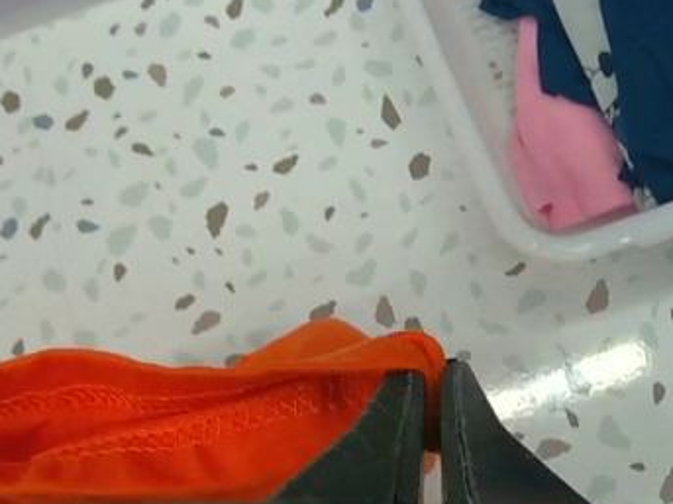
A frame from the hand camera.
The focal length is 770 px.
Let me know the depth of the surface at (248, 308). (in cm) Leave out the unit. 51.0
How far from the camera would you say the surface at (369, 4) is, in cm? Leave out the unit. 56.0
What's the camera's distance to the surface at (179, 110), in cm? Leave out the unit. 56.6
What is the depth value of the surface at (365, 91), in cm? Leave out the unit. 54.0
